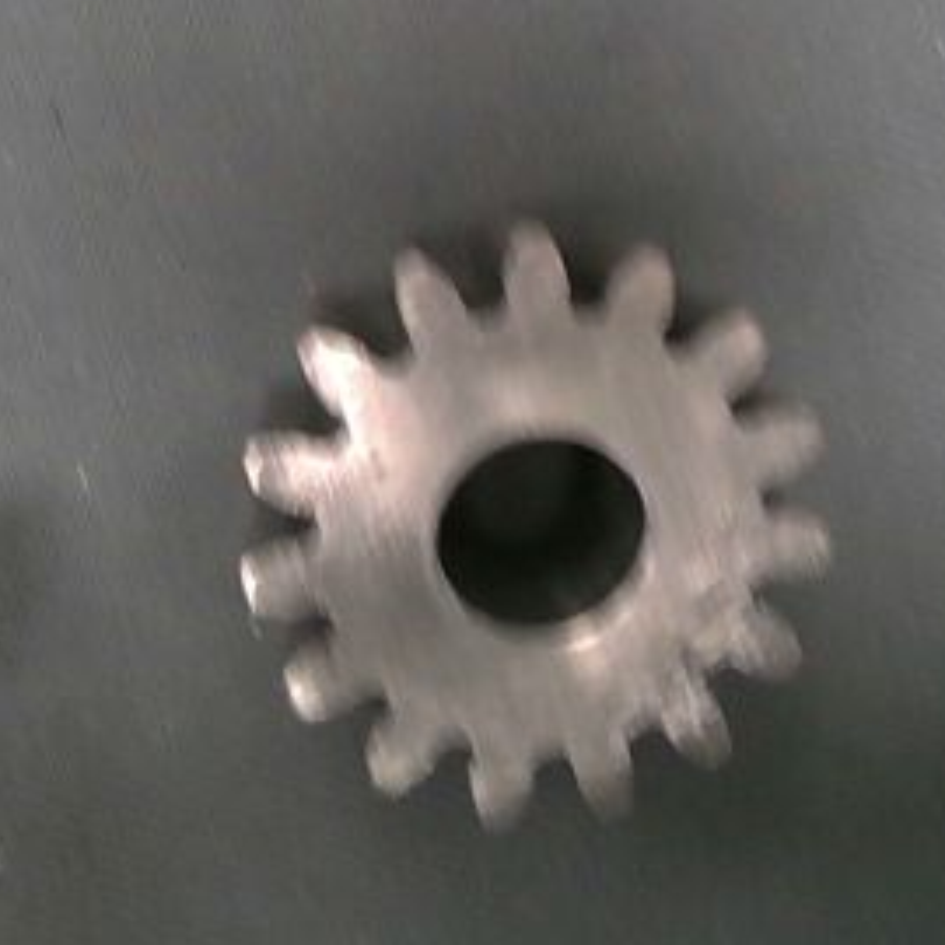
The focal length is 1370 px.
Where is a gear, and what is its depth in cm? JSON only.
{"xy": [589, 663], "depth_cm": 10.5}
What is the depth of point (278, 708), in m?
0.118
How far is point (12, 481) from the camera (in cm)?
11.3
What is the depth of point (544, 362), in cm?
10.5
